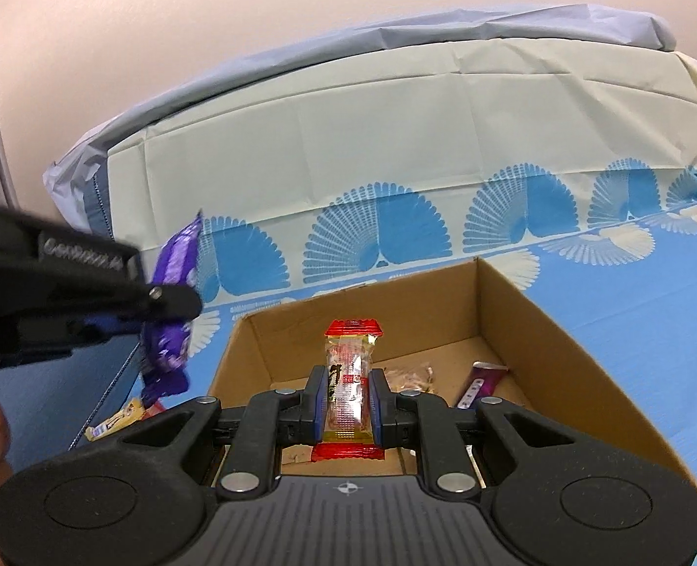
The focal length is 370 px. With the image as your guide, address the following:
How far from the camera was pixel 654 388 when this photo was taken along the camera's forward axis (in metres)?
0.28

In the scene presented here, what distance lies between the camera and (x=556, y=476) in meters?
0.05

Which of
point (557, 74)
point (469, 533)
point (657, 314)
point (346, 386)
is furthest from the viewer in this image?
point (557, 74)

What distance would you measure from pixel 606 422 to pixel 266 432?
0.23 m

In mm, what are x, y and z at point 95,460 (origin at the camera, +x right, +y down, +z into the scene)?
(-50, 35, 53)

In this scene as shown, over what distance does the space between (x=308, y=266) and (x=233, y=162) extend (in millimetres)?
240

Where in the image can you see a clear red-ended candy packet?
(349, 388)

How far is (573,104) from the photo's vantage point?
61.0cm

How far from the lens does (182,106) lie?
2.039 feet

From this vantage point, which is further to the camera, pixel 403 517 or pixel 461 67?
pixel 461 67

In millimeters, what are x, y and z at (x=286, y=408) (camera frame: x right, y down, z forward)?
(-17, 35, 96)

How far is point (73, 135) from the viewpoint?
2.369 feet

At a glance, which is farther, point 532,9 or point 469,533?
point 532,9

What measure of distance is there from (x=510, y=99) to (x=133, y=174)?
0.77 m

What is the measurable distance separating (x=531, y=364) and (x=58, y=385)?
59.2 centimetres

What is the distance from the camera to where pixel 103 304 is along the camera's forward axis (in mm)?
120

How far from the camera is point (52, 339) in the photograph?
134 millimetres

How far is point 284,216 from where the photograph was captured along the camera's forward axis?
2.135ft
